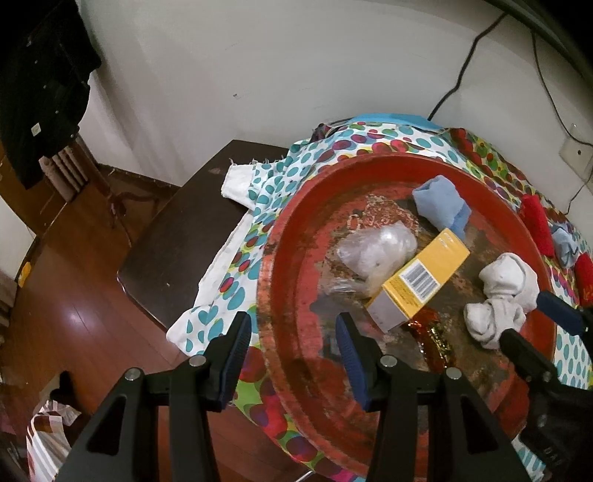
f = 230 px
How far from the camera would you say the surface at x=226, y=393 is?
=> About 6.6 cm.
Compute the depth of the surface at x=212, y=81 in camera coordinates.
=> 44.0 cm, roughly.
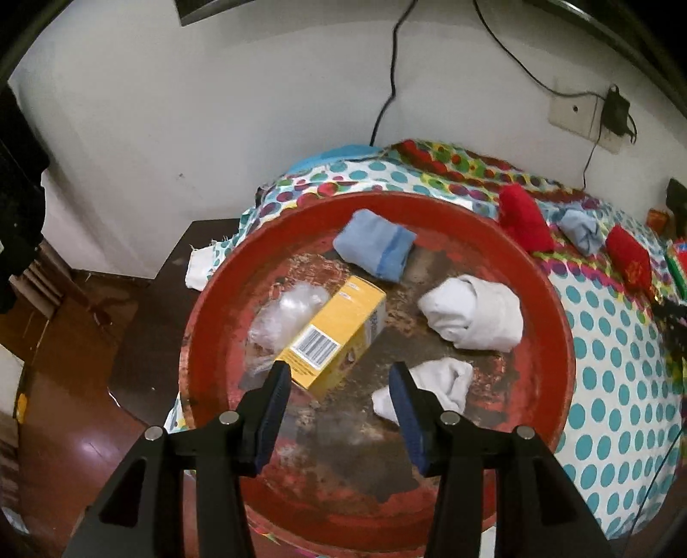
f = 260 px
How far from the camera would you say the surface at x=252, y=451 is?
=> About 6.3 cm.
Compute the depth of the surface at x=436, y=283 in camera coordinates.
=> 24.1 cm, roughly.
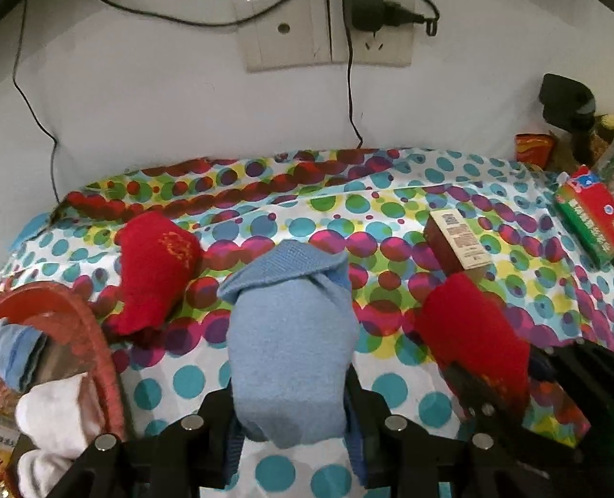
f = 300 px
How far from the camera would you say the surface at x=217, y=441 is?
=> About 6.4 cm.
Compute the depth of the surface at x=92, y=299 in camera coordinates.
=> 22.5 cm, roughly.
